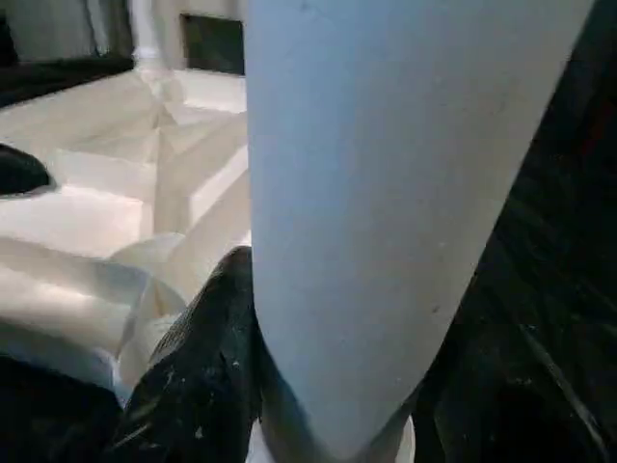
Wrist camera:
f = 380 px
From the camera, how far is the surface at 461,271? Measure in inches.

Roughly 2.4 in from the viewpoint.

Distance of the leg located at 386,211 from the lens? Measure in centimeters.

Its depth is about 4.9 cm.

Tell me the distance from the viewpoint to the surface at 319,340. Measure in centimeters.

6.4 cm from the camera.

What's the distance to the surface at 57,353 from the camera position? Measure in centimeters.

Somewhere near 19.8 cm.

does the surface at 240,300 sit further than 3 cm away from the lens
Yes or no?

yes

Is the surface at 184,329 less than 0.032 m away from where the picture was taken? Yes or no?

no

